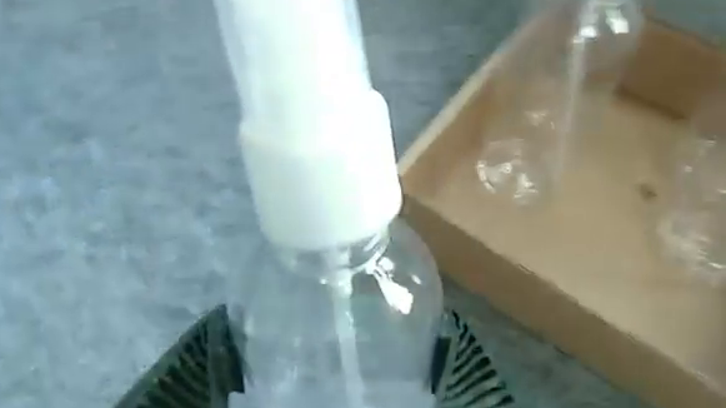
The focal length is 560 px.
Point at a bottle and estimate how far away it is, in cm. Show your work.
Pixel: (559, 76)
Opposite edges: (525, 32), (621, 74)
Span in the image = √((621 - 525)² + (74 - 32)²) = 105 px
Actual span ≈ 3.8 cm
Distance from the camera = focal length · actual span / span in the image = 560 · 3.8 / 105 = 20.3 cm
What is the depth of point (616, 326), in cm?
18.0
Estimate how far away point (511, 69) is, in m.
0.260
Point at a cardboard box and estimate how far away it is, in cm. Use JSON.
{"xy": [576, 267], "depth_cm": 23.5}
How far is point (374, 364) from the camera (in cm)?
11.1
